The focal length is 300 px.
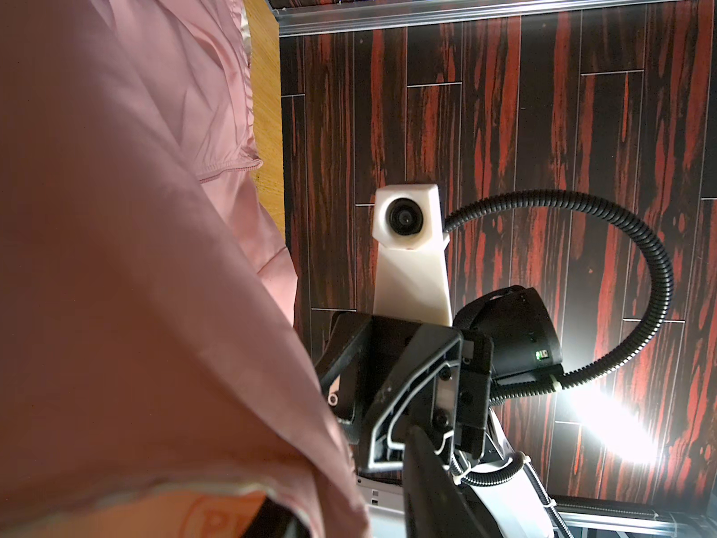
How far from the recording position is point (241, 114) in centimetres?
35.1

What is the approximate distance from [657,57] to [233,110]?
0.770 meters

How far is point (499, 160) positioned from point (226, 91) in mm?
531

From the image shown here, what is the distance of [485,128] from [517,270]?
0.283 m

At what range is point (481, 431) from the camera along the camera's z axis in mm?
160

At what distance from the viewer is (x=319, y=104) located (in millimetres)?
667

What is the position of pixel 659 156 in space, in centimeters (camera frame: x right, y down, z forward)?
(58.3, -20.4, 58.1)

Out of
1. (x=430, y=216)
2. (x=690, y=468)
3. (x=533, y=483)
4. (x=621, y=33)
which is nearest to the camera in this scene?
(x=430, y=216)

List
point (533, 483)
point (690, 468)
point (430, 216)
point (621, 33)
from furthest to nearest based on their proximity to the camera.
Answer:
1. point (690, 468)
2. point (621, 33)
3. point (533, 483)
4. point (430, 216)

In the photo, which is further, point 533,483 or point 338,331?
point 533,483

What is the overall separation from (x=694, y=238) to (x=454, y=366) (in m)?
0.756

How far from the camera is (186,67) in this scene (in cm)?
25.7

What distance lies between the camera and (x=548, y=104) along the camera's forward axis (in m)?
0.601

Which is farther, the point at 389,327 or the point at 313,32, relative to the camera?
the point at 313,32

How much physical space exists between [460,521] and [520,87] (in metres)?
0.736

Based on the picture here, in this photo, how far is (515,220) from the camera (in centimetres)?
62.8

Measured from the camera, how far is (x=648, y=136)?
58.1cm

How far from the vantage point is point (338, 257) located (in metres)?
0.697

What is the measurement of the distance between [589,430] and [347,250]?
0.656m

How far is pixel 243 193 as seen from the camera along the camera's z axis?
0.398 metres

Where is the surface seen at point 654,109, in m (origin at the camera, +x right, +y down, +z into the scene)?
(0.568, -0.287, 0.576)

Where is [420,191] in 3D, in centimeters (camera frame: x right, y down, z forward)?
(3.3, -3.8, 15.9)
